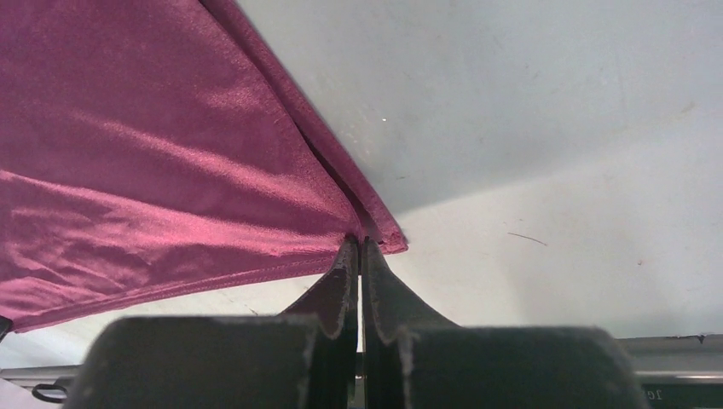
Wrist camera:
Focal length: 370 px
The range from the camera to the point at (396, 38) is 10.4 centimetres.
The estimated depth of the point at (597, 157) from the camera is 11.4 centimetres.
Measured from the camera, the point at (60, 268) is 26.5 centimetres away.
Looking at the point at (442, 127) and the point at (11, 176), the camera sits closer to the point at (442, 127).
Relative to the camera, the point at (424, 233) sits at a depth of 15.4 centimetres.
